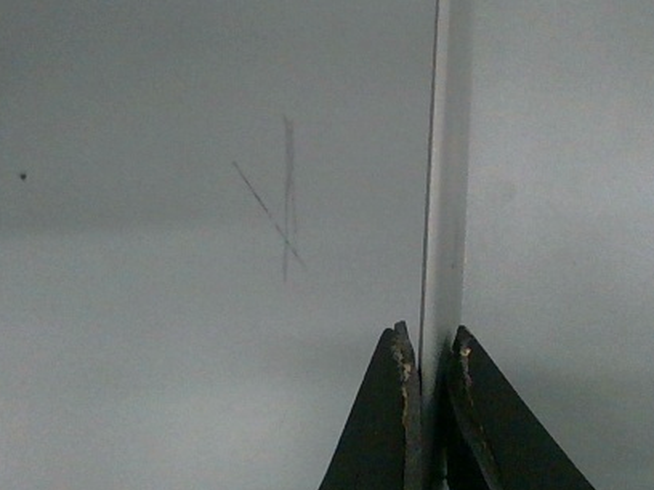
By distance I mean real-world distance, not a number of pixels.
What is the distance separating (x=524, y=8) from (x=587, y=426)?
75 mm

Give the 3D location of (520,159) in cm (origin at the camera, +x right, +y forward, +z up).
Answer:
(3.3, 11.0, 1.5)

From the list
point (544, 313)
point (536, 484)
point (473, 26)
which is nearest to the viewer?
point (536, 484)

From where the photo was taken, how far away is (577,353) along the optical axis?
101 mm

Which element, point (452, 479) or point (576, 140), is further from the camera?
point (576, 140)

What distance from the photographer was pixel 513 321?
0.10 metres

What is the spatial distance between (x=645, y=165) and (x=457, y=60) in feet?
0.13

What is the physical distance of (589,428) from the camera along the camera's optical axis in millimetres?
103

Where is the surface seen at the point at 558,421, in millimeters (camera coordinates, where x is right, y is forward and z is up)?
(35, 98, -27)

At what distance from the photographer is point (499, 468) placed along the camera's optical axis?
7.2cm

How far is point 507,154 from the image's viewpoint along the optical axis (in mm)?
111

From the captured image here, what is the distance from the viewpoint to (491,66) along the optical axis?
0.386 feet

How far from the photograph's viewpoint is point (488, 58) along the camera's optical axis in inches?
4.67

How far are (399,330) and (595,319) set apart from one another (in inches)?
1.37

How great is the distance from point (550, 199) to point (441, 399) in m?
0.04

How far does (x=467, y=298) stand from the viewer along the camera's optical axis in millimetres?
106

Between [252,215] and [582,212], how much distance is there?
0.92 metres

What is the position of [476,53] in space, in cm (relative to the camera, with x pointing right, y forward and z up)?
(2.9, 12.1, 3.7)

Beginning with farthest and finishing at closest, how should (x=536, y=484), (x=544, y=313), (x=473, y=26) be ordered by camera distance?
(x=473, y=26), (x=544, y=313), (x=536, y=484)

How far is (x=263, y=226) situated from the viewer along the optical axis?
1.01 m

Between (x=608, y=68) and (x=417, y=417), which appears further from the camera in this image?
(x=608, y=68)

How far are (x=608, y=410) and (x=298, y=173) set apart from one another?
3.115 feet
